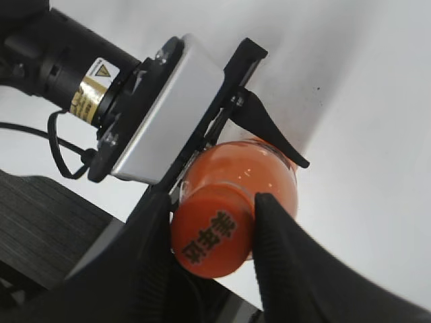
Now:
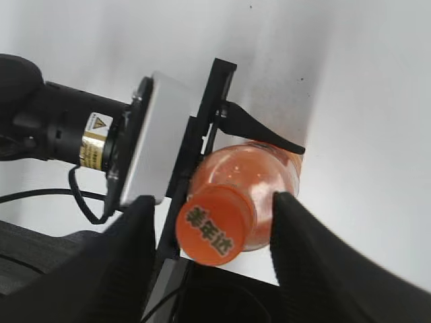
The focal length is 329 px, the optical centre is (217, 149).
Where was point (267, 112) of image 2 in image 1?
[273, 109]
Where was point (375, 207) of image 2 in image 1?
[348, 233]
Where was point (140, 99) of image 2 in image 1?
[164, 61]
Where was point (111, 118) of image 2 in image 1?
[118, 70]
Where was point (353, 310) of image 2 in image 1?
on the gripper
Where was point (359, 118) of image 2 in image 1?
[361, 143]
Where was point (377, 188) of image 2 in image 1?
[356, 216]
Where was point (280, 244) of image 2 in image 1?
on the gripper
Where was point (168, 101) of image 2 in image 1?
[195, 75]
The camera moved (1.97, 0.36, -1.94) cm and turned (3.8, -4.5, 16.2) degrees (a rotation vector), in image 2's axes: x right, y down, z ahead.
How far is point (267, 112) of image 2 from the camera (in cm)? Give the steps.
Match in image 1: (273, 109)
Lens distortion: small
With the camera's turn undone = (273, 109) rotated by (-3.8, 4.5, -16.2) degrees = (289, 113)
Shift in x = 289 - 267 = 22 px
Pixels from centre = 289 - 217 = 72 px
Depth = (focal length * move right - pixels from centre * move ahead) / shift = (329 * 1.97 - 72 * (-1.94)) / 22 = (648.13 - (-139.68)) / 22 = 787.81 / 22 = 35.8 cm
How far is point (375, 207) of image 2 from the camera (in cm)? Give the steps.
Match in image 1: (348, 233)
Lens distortion: small
With the camera's turn undone = (348, 233) rotated by (-3.8, 4.5, -16.2) degrees = (404, 214)
Shift in x = 404 - 375 = 29 px
Pixels from centre = 404 - 217 = 187 px
Depth = (focal length * move right - pixels from centre * move ahead) / shift = (329 * 1.97 - 187 * (-1.94)) / 29 = (648.13 - (-362.78)) / 29 = 1010.91 / 29 = 34.9 cm
